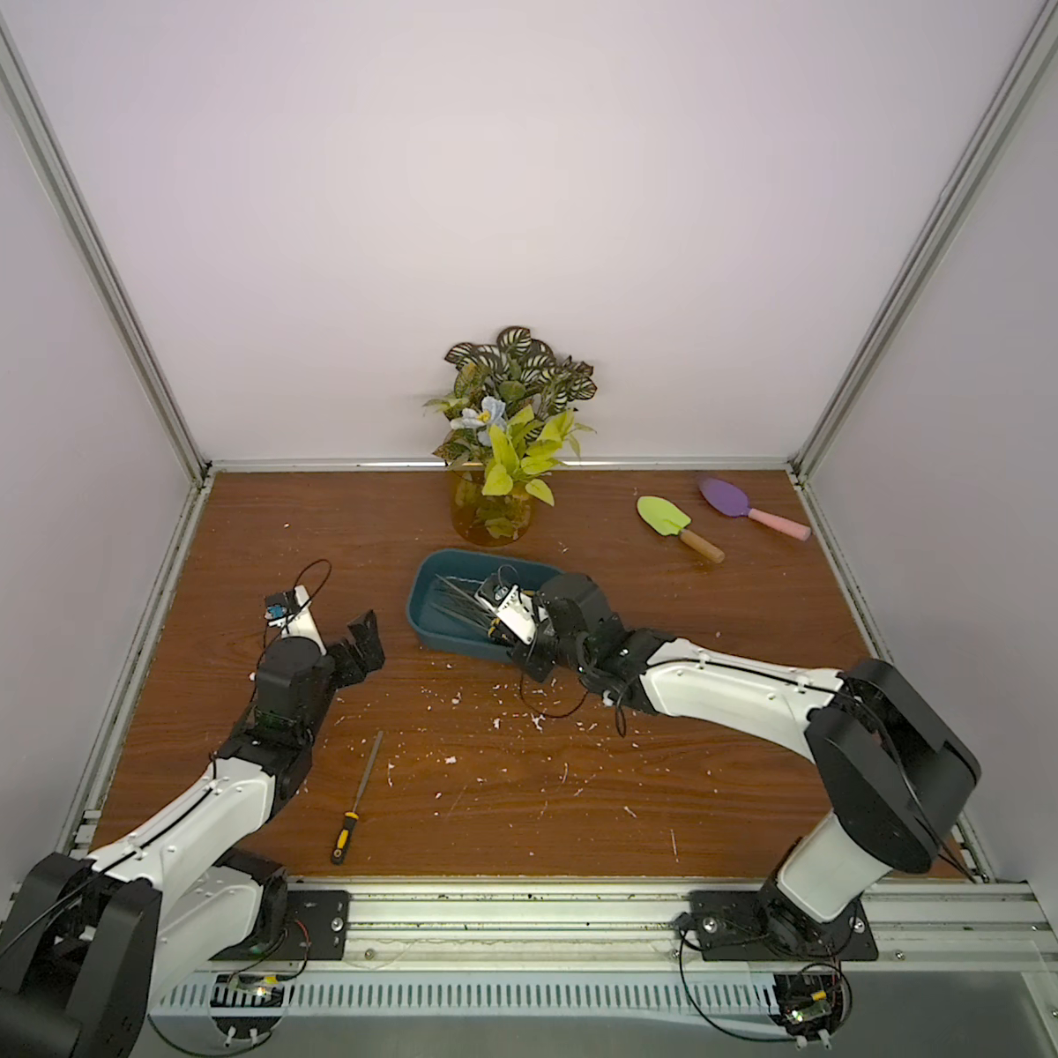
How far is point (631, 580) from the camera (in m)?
1.076
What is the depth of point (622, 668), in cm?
65.1
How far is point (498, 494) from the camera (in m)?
0.898
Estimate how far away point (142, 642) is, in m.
1.067
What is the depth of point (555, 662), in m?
0.759
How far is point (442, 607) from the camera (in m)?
1.033
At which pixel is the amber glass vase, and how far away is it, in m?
(490, 522), 1.122 m
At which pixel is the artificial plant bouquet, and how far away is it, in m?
(511, 415), 0.987 m
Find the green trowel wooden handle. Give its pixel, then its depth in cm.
(664, 516), 116.1 cm
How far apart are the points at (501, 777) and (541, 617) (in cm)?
24.1
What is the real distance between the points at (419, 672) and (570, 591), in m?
0.367
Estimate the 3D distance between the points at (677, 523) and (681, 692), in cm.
59.6
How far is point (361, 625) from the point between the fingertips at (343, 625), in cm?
9.7
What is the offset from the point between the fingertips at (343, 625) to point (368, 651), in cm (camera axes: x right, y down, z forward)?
4.7, 1.8, -8.7
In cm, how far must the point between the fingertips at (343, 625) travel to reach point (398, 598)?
11.7
